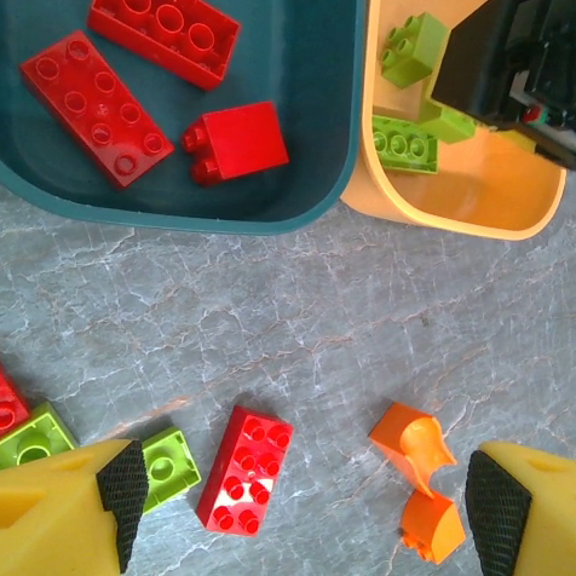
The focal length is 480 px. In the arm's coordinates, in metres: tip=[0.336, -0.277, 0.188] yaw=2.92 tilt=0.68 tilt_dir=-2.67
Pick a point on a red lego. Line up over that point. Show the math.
Red lego: at (68, 74)
Spot straight below the gripper: (128, 345)
Offset right in the picture ≈ -0.027 m
Offset up in the picture ≈ 0.124 m
Picture right, in the arm's axes = (cos(yaw), sin(yaw)) = (cos(2.92), sin(2.92)) = (-0.976, 0.220)
Picture up, in the arm's axes = (-sin(yaw), cos(yaw)) = (-0.220, -0.976)
Move = offset right × picture right + offset up × picture up = -0.027 × (-0.976, 0.220) + 0.124 × (-0.220, -0.976) = (-0.001, -0.127) m
Target = tip + move = (0.336, -0.277) + (-0.001, -0.127) = (0.335, -0.404) m
Length of the move = √((-0.001)² + (-0.127)²) = 0.127 m
Lined up to begin with (within 0.02 m)? 0.127 ≥ 0.02, so no
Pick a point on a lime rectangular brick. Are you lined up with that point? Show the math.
Lime rectangular brick: at (173, 472)
Spot straight below the gripper: (128, 345)
Offset right in the picture ≈ 0.018 m
Offset up in the picture ≈ -0.067 m
Picture right, in the arm's axes = (cos(yaw), sin(yaw)) = (cos(2.92), sin(2.92)) = (-0.976, 0.220)
Picture up, in the arm's axes = (-sin(yaw), cos(yaw)) = (-0.220, -0.976)
Move = offset right × picture right + offset up × picture up = 0.018 × (-0.976, 0.220) + (-0.067) × (-0.220, -0.976) = (-0.003, 0.069) m
Target = tip + move = (0.336, -0.277) + (-0.003, 0.069) = (0.333, -0.208) m
Length of the move = √((-0.003)² + 0.069²) = 0.069 m
Lined up (within 0.02 m)? 0.069 ≥ 0.02, so no
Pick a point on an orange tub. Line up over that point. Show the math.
Orange tub: at (497, 191)
Spot straight below the gripper: (128, 345)
Offset right in the picture ≈ 0.252 m
Offset up in the picture ≈ 0.092 m
Picture right, in the arm's axes = (cos(yaw), sin(yaw)) = (cos(2.92), sin(2.92)) = (-0.976, 0.220)
Picture up, in the arm's axes = (-sin(yaw), cos(yaw)) = (-0.220, -0.976)
Move = offset right × picture right + offset up × picture up = 0.252 × (-0.976, 0.220) + 0.092 × (-0.220, -0.976) = (-0.266, -0.034) m
Target = tip + move = (0.336, -0.277) + (-0.266, -0.034) = (0.070, -0.311) m
Length of the move = √((-0.266)² + (-0.034)²) = 0.268 m
Lined up to begin with (within 0.02 m)? 0.268 ≥ 0.02, so no
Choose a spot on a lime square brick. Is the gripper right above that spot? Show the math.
Lime square brick: at (415, 46)
Spot straight below the gripper: (128, 345)
Offset right in the picture ≈ 0.159 m
Offset up in the picture ≈ 0.169 m
Picture right, in the arm's axes = (cos(yaw), sin(yaw)) = (cos(2.92), sin(2.92)) = (-0.976, 0.220)
Picture up, in the arm's axes = (-sin(yaw), cos(yaw)) = (-0.220, -0.976)
Move = offset right × picture right + offset up × picture up = 0.159 × (-0.976, 0.220) + 0.169 × (-0.220, -0.976) = (-0.192, -0.130) m
Target = tip + move = (0.336, -0.277) + (-0.192, -0.130) = (0.144, -0.407) m
Length of the move = √((-0.192)² + (-0.130)²) = 0.232 m
Lined up (within 0.02 m)? 0.232 ≥ 0.02, so no
